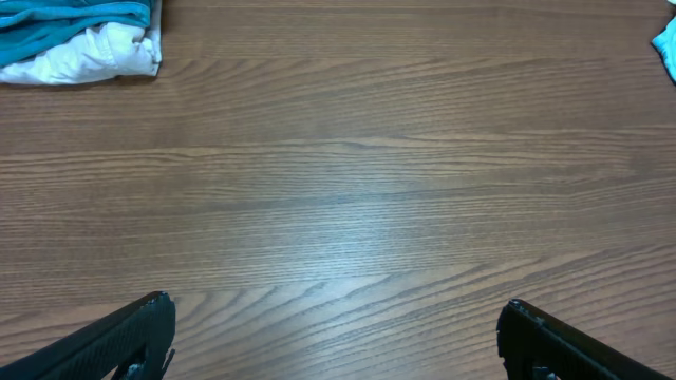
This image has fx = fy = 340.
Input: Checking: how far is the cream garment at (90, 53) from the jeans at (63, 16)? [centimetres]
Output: About 4.3 cm.
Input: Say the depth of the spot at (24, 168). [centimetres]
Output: The depth is 35.2 cm.
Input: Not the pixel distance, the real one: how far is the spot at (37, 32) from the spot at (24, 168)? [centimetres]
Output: I'd say 14.4 cm.
